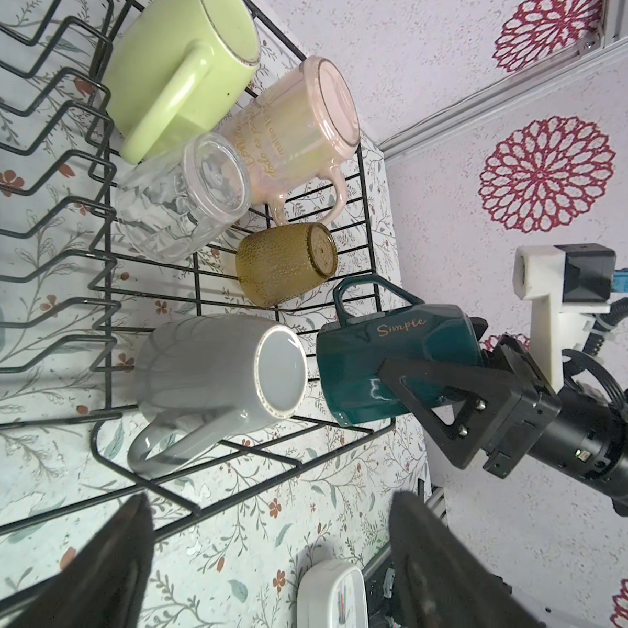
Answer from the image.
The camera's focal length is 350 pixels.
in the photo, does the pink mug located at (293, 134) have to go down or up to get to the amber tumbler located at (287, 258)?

down

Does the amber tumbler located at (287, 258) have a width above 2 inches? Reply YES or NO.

YES

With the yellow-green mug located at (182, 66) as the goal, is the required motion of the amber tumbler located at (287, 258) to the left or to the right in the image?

left

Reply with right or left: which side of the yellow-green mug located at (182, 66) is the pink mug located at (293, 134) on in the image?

right

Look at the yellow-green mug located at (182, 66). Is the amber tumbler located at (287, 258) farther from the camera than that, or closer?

farther

